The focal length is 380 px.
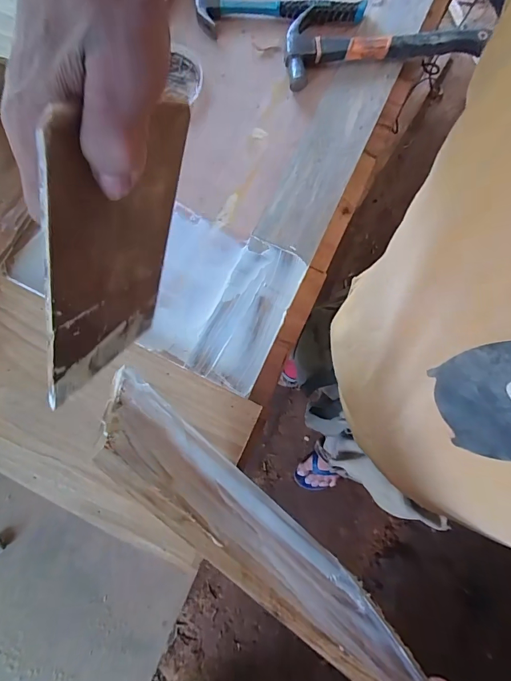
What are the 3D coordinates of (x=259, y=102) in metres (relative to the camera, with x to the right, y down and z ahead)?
(0.002, -0.372, 0.571)

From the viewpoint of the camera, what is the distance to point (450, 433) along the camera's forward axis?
28.0cm

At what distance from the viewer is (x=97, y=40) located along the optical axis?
0.422ft

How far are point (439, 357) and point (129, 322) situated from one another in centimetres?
22.3

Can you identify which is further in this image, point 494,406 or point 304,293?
point 304,293

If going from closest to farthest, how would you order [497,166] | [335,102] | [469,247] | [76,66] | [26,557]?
[76,66] < [497,166] < [469,247] < [26,557] < [335,102]

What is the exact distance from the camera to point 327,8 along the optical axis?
0.592m

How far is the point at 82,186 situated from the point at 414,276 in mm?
228

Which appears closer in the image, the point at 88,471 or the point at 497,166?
the point at 497,166

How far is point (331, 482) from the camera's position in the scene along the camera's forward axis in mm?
1231

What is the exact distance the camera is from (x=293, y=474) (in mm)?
1282

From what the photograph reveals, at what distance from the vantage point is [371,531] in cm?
120.0

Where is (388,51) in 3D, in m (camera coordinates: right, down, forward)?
(0.202, -0.451, 0.590)

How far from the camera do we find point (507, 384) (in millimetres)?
226

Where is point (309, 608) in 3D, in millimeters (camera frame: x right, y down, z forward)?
(35, 188, 279)

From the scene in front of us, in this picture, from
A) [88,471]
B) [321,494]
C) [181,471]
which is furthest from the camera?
[321,494]

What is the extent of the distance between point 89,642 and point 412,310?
58.3 centimetres

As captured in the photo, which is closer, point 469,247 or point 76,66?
point 76,66

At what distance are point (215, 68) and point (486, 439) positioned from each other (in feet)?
2.034

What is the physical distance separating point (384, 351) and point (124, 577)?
471 mm

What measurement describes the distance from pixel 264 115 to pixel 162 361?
41.0 cm

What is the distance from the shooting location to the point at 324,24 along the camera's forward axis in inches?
23.65

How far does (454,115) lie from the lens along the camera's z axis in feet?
5.395
